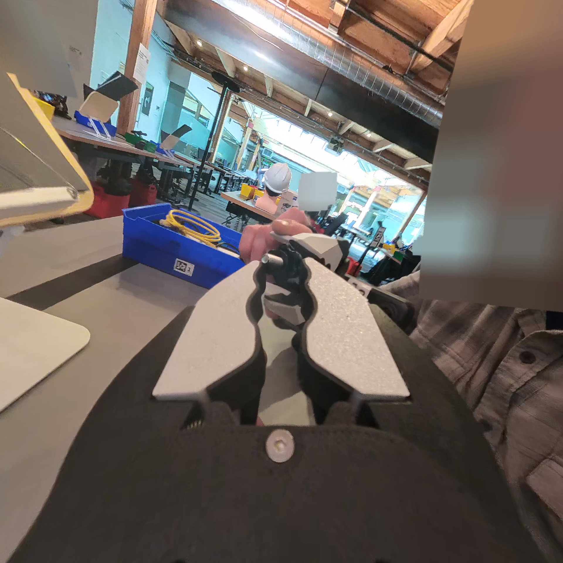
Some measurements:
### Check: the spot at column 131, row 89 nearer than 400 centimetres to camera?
Yes.

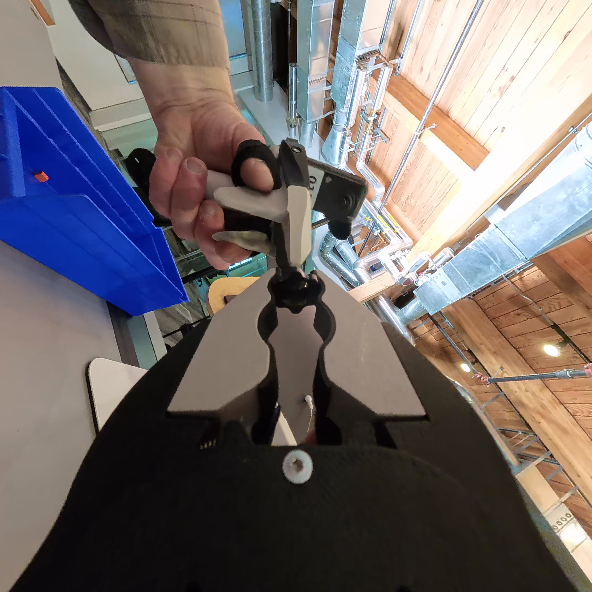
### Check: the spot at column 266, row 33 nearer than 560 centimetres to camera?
Yes.

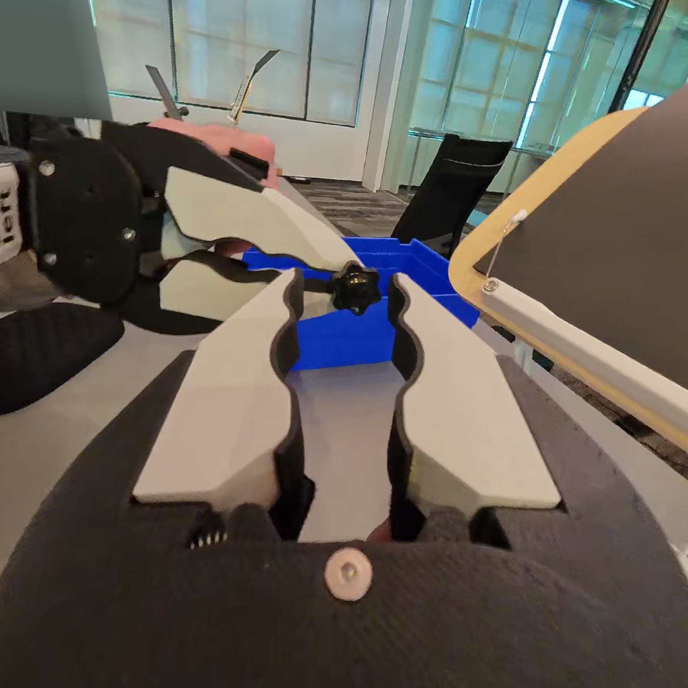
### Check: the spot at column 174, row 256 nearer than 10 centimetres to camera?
No.

